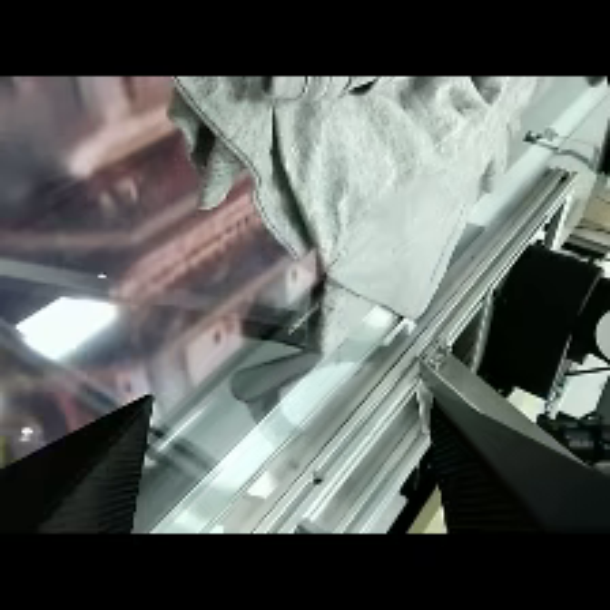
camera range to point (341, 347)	42 cm
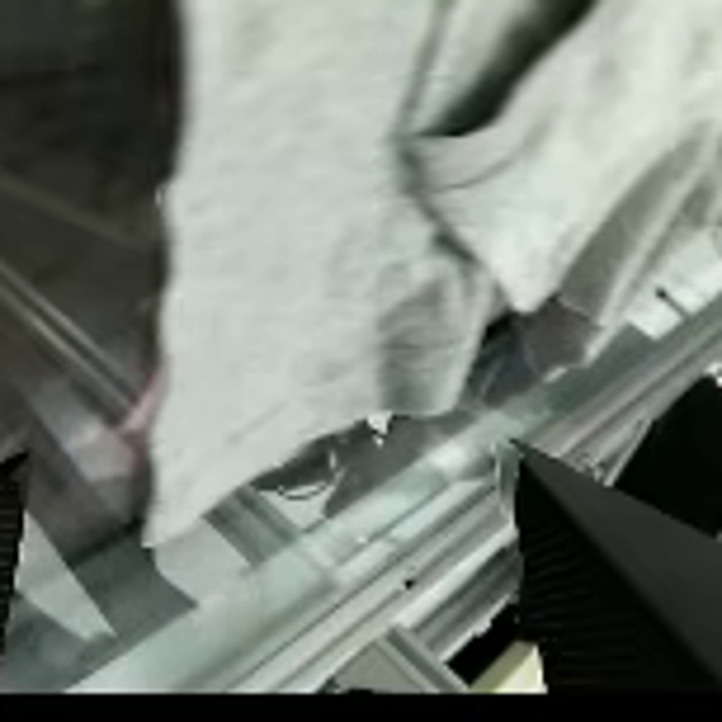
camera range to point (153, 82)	22 cm
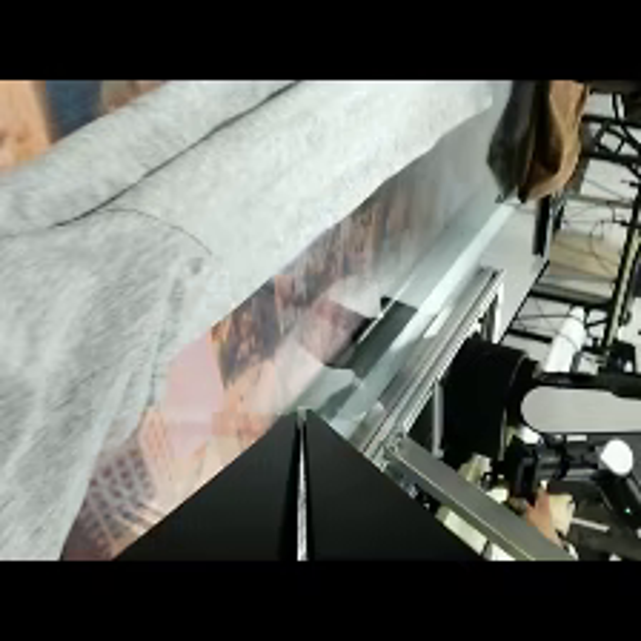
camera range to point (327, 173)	46 cm
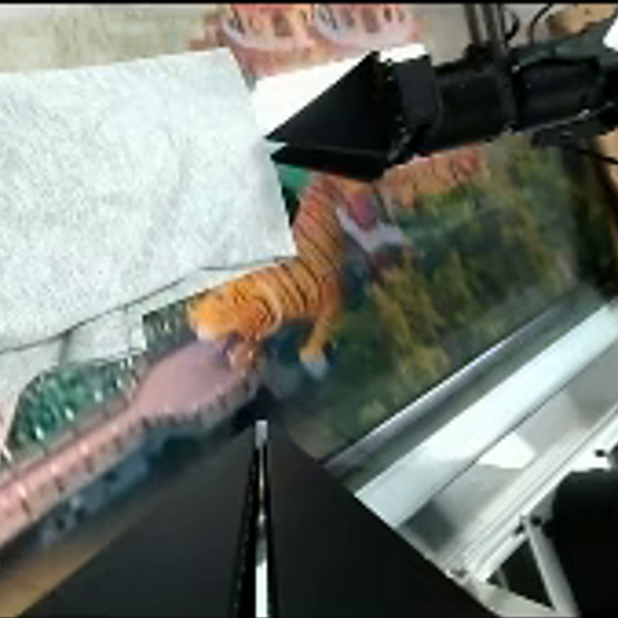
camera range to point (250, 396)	57 cm
